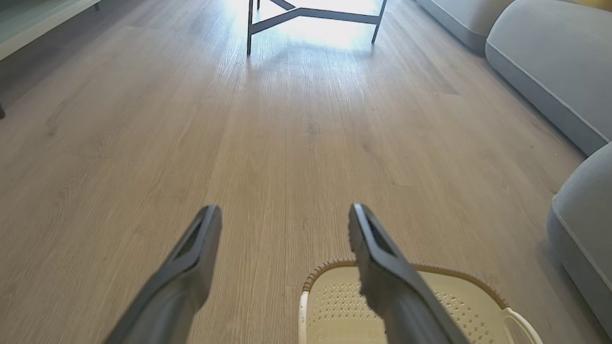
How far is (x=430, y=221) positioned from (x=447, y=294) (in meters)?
0.30

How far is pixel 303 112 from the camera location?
107.0cm

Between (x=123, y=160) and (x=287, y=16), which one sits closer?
(x=123, y=160)

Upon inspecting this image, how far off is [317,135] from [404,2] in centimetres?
200.0

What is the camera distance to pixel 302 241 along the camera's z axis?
681 millimetres

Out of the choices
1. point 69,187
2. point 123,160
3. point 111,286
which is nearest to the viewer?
point 111,286

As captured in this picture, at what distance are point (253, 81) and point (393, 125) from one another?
0.53m

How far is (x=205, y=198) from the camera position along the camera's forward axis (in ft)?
2.41

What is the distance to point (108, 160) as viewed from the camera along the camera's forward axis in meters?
0.78

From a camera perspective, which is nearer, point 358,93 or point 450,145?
point 450,145

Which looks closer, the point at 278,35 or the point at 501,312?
the point at 501,312

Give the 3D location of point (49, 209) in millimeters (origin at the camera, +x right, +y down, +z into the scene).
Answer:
(-546, 80, 652)

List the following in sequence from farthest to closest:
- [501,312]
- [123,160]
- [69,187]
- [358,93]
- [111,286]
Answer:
[358,93] > [123,160] > [69,187] > [111,286] > [501,312]

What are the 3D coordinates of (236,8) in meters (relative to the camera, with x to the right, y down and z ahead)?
(-0.395, -0.925, 1.798)

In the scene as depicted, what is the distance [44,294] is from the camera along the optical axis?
0.52m

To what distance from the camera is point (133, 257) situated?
1.965ft

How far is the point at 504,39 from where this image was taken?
1493 millimetres

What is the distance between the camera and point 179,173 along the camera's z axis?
78.3 centimetres

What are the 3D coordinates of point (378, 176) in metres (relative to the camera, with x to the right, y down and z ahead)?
(0.193, 0.012, 0.874)

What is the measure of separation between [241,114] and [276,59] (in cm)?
45.9

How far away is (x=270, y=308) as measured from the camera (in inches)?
22.12

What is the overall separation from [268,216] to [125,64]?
34.72 inches

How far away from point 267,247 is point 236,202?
0.14 meters
